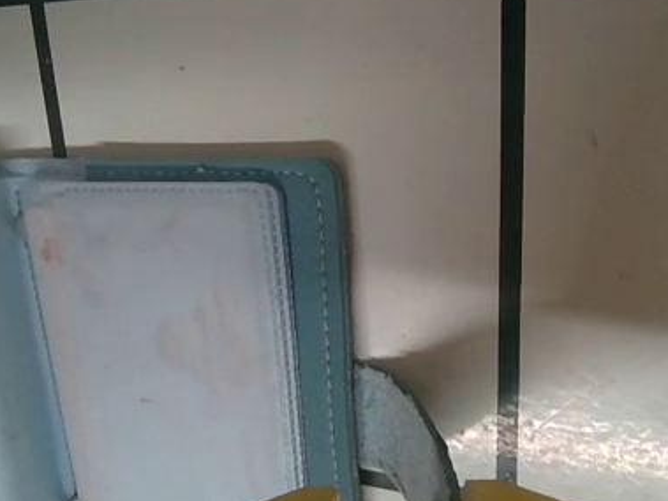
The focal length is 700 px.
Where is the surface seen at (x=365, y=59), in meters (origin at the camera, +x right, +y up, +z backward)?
(0.006, 0.034, -0.123)

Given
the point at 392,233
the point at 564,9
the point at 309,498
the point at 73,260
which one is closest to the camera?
the point at 309,498

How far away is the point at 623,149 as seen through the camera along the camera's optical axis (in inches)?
4.25

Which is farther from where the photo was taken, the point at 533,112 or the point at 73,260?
the point at 73,260

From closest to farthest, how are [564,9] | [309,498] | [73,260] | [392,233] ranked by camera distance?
[309,498] → [564,9] → [392,233] → [73,260]

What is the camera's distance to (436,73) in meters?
0.118

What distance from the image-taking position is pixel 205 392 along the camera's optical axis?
0.489 feet

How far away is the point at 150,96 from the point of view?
14.4 centimetres

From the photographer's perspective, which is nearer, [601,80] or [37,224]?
[601,80]

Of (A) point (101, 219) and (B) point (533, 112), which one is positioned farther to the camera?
(A) point (101, 219)

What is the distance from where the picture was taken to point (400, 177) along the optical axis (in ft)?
0.411

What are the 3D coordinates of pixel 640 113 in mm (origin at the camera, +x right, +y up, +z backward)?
(48, 21, -106)

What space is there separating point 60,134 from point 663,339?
0.129 metres

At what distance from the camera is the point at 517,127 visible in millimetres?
114

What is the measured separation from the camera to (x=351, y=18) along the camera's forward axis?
12.2 centimetres

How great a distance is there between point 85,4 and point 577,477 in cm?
13.4

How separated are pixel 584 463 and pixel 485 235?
46mm

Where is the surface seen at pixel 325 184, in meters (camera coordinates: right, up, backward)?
(-0.001, 0.012, -0.130)

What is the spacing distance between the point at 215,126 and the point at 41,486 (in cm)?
10.4

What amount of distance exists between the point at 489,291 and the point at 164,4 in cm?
8.3

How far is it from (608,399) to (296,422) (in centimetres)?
6.2

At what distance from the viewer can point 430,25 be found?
11.6cm

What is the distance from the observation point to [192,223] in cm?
14.2
